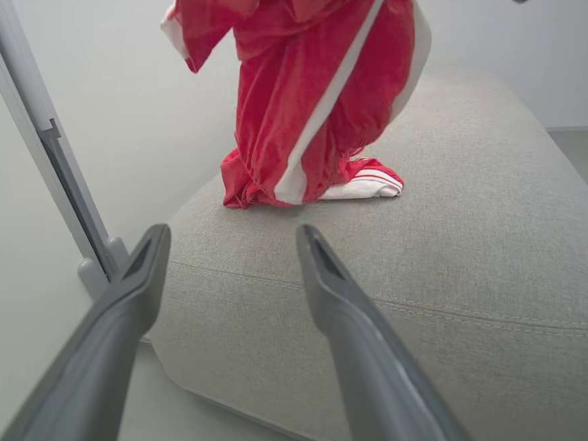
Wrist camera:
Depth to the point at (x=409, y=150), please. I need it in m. 0.503 m
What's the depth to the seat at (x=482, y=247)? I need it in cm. 32.5 cm
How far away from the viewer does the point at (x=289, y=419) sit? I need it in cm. 41.0 cm
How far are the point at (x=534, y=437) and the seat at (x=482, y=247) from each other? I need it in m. 0.156 m
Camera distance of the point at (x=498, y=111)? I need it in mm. 626 mm
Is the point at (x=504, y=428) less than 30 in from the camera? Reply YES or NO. YES
